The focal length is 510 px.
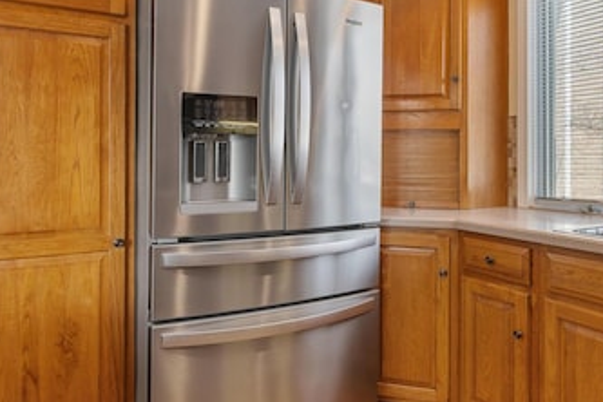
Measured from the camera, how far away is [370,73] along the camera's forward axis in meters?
2.02

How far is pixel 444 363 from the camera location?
7.47 feet

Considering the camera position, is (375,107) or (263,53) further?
(375,107)

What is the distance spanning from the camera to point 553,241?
1.81 meters

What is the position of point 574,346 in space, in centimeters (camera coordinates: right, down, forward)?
(93, 49, 179)

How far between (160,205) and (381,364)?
131 centimetres

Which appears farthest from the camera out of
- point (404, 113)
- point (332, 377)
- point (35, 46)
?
point (404, 113)

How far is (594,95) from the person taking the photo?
2.40 m

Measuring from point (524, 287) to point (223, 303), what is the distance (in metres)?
1.11

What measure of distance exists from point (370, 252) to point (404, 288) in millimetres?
307

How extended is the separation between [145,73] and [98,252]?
631mm

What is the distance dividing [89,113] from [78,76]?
4.9 inches

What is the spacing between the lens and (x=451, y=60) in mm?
2517

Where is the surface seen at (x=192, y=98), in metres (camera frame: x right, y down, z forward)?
(-0.37, -0.35, 1.72)

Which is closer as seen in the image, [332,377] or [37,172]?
[37,172]

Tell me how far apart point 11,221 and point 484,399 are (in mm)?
1886

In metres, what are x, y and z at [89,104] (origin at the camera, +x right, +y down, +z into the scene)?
(-0.72, -0.33, 1.71)

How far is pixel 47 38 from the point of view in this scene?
1.63 metres

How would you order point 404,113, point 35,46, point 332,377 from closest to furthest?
point 35,46 → point 332,377 → point 404,113

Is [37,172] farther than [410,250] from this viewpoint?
No

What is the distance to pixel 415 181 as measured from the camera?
2.67m

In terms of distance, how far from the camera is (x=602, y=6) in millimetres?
2323

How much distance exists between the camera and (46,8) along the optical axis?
1.63 m
